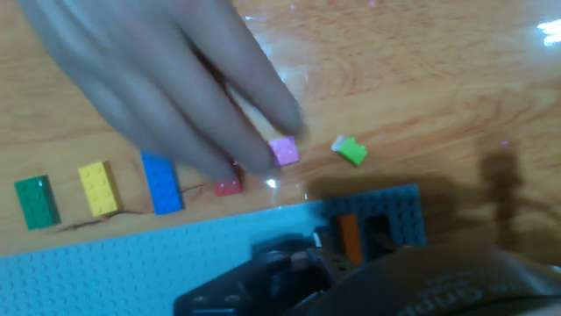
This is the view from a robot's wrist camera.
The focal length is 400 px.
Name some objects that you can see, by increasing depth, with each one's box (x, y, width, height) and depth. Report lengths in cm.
1. lime green lego brick: [337, 138, 30, 28]; 24.7 cm
2. green lego brick: [15, 176, 45, 54]; 25.0 cm
3. yellow lego brick: [79, 162, 40, 54]; 25.1 cm
4. pink lego brick: [269, 136, 30, 30]; 25.1 cm
5. red lego brick: [215, 179, 27, 18]; 25.3 cm
6. blue lego brick: [141, 153, 42, 62]; 25.3 cm
7. orange lego brick: [337, 214, 26, 52]; 25.4 cm
8. blue lego baseplate: [0, 185, 426, 131]; 26.2 cm

